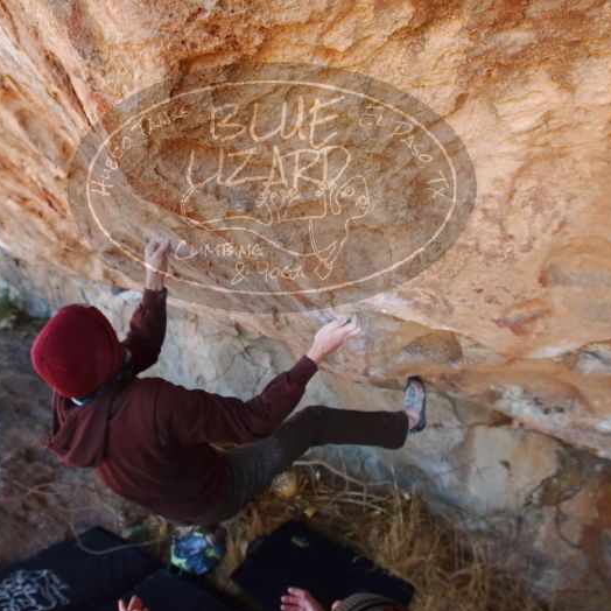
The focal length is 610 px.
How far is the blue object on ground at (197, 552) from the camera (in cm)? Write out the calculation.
Edge pixels: (169, 551), (225, 551)
True size ≈ 20.6 cm
Apparent size = 225 - 169 = 56 px
Depth = focal length · true size / apparent size = 610 · 20.6 / 56 = 224.4 cm
